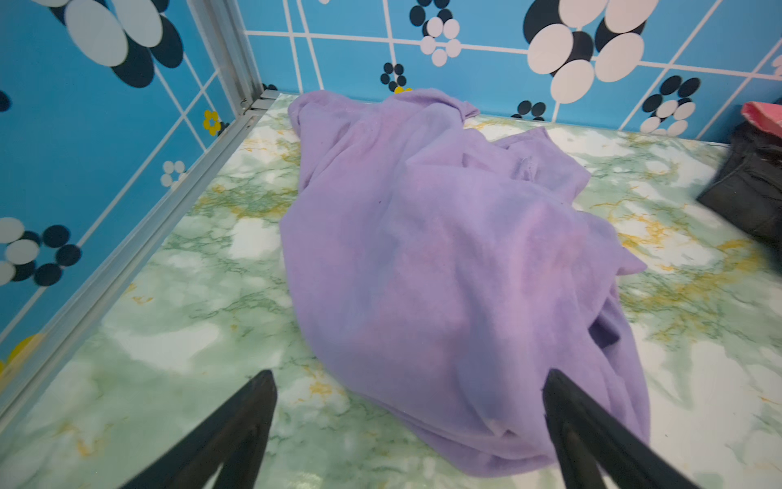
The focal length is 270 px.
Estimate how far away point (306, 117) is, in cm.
31.6
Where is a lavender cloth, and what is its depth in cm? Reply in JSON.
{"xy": [452, 272], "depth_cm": 13.9}
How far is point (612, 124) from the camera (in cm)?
42.6
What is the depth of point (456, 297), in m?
0.136
